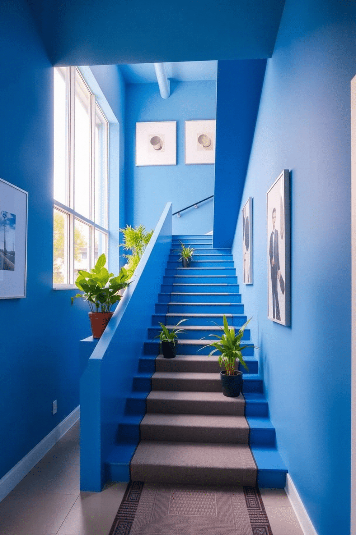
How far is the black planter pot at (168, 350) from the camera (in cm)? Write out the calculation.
Opposite edges: (169, 341), (169, 358)
True span ≈ 16.2 cm
Apparent span = 358 - 341 = 17 px
Focal length ≈ 370 px
Depth = focal length * true span / apparent span = 370 * 16.2 / 17 = 352.6 cm
